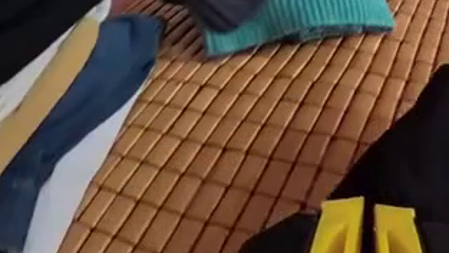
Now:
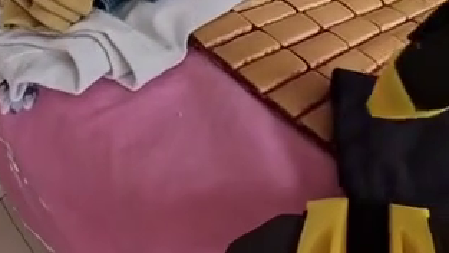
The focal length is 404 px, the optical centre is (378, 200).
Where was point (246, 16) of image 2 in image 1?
[83, 221]
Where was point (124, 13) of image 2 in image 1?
out of view
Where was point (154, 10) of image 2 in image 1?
out of view
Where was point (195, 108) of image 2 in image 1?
out of view
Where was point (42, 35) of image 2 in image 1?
out of view
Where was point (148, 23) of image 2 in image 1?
out of view
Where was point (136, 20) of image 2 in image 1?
out of view
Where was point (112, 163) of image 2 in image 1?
out of view
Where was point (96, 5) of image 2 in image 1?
out of view
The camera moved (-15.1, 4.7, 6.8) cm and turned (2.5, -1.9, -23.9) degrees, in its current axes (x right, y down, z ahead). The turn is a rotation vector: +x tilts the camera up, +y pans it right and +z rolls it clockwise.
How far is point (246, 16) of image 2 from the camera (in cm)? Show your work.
In image 1: (83, 221)
Lens distortion: too large to triangulate
Depth: about 24.2 cm
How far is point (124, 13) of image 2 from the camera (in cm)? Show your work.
In image 1: out of view, so can't triangulate
Depth: about 18.8 cm
